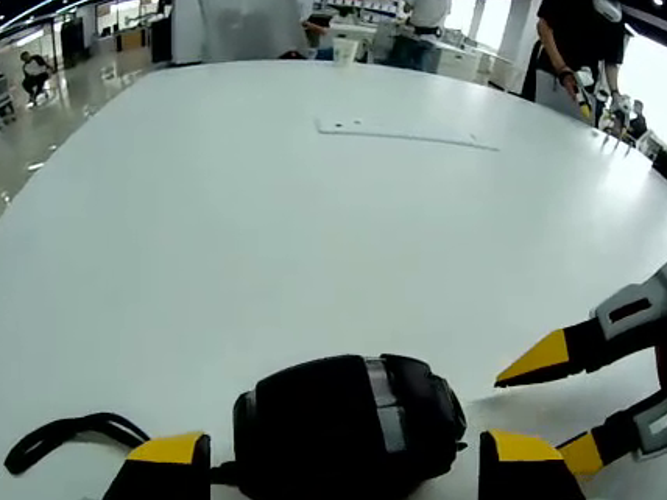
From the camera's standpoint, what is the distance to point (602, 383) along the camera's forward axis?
0.607 feet

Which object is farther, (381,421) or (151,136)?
(151,136)

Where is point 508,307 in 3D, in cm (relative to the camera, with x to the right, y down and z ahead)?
(14.4, 4.5, 24.0)

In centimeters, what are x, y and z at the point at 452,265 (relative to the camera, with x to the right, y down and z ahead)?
(10.2, 1.2, 27.1)

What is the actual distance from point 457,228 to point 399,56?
9.118 feet

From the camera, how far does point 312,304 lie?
0.229 m

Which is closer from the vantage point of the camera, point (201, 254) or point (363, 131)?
point (201, 254)

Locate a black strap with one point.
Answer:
[66, 436]

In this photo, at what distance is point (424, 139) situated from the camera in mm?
489

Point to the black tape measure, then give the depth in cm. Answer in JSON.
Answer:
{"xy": [349, 436], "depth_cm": 8.2}

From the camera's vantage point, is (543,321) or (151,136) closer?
(543,321)

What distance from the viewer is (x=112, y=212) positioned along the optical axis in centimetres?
29.8

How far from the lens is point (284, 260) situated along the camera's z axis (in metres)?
0.258

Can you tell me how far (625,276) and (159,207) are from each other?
0.554m

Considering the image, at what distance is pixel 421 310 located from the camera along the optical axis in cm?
23.2

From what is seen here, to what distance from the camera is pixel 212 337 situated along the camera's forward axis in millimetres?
202

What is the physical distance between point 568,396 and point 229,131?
0.507 m

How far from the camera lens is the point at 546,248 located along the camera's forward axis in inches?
12.23

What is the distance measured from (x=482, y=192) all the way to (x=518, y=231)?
0.078 metres
